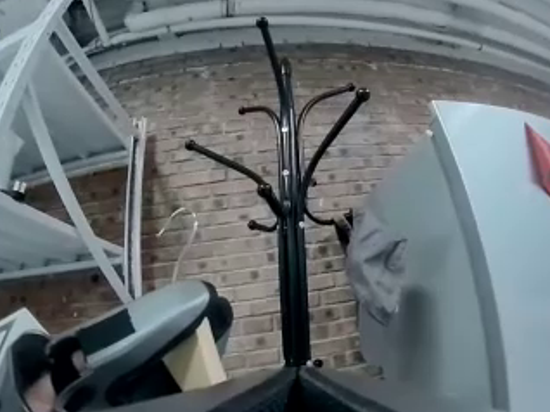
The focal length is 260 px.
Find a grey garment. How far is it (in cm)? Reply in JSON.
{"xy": [376, 251], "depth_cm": 43.4}
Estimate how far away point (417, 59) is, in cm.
133.0
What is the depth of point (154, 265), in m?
0.920
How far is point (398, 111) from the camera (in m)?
1.195
